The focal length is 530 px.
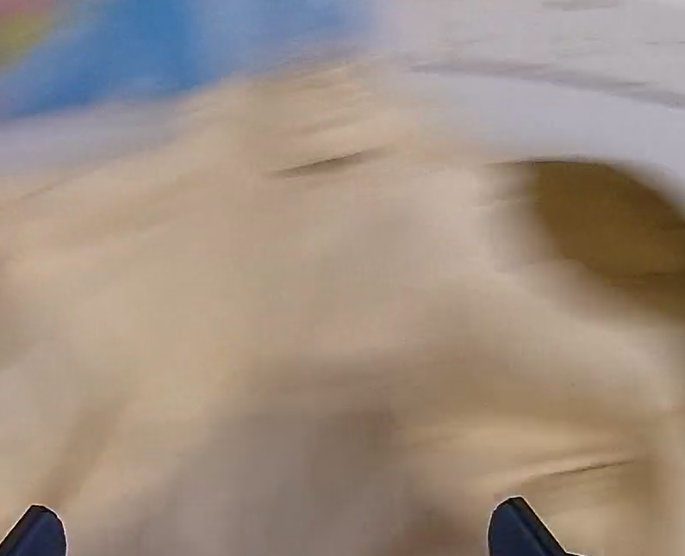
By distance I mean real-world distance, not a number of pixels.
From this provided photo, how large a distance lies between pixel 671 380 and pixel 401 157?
0.774ft

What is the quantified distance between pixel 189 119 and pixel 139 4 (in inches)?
4.01

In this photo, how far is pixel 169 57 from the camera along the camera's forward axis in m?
0.363

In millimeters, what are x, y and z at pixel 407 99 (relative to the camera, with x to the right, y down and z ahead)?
(48, -126, 358)

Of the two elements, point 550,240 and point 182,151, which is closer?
point 550,240

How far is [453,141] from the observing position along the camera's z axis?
36.8 cm

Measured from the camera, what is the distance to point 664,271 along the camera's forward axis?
300 mm

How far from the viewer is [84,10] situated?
1.135 feet

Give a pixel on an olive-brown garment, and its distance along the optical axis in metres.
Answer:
(634, 244), 0.313 metres

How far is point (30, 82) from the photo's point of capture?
382 millimetres

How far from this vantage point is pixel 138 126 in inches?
15.66

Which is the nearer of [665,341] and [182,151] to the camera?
[665,341]

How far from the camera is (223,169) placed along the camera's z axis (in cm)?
39.4

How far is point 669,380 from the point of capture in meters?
0.262

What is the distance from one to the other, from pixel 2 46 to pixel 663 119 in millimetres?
526

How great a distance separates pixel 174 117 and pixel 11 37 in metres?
0.173

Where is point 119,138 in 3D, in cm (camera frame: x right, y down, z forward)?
(-18.0, -12.1, 40.4)
